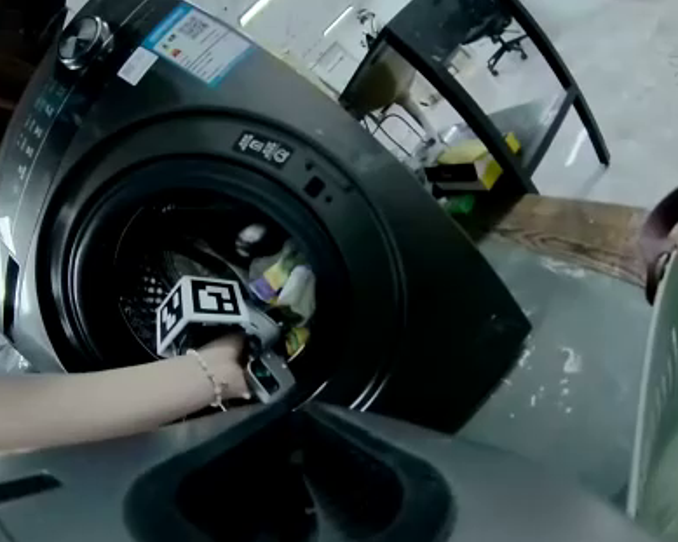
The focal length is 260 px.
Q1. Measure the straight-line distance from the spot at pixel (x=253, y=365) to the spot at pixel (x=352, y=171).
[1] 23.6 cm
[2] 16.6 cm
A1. 1

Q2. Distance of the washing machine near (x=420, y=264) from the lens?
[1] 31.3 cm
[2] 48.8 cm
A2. 1

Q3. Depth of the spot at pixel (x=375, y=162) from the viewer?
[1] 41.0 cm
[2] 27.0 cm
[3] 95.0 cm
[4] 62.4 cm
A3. 2

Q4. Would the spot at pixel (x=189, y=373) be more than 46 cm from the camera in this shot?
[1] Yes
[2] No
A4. 2

